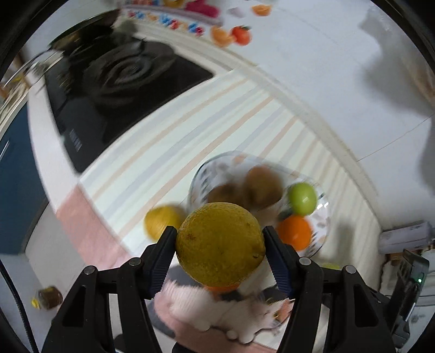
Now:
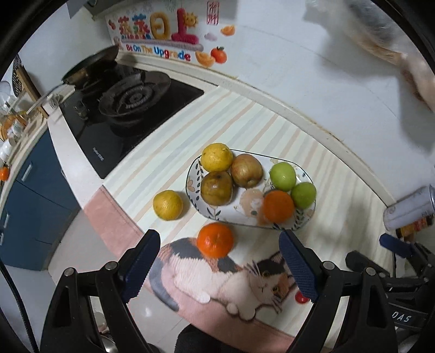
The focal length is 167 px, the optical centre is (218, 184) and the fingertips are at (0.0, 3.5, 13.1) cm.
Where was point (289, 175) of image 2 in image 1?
[310, 198]
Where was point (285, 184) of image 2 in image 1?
[304, 208]
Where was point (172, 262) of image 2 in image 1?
[168, 290]
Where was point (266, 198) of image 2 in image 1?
[283, 223]
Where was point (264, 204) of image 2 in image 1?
[278, 227]
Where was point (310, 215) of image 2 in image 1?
[323, 241]
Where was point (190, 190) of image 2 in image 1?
[194, 206]
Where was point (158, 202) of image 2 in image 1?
[153, 224]
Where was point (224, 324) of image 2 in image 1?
[221, 348]
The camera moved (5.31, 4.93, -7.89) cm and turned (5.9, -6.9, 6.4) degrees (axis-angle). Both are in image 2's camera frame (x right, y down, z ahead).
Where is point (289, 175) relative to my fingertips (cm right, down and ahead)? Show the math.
In image 1: (310, 198)
Lens distortion: too large to triangulate
Depth by eye: about 30.9 cm
Right of the camera: about 14.0 cm
Down from the camera: about -1.8 cm
Offset = (right, down, depth) - fingertips = (14.0, -1.8, 30.9) - (0.0, 3.5, 13.1) = (14.0, -5.3, 17.8) cm
Would closing now pinch that exact spot? no
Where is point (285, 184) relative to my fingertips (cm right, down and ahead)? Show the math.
In image 1: (304, 208)
Lens distortion: too large to triangulate
Depth by eye: about 31.1 cm
Right of the camera: about 13.1 cm
Down from the camera: about 0.0 cm
Offset = (right, down, depth) - fingertips = (13.1, 0.0, 31.1) - (0.0, 3.5, 13.1) = (13.1, -3.5, 18.0) cm
Would closing now pinch that exact spot? no
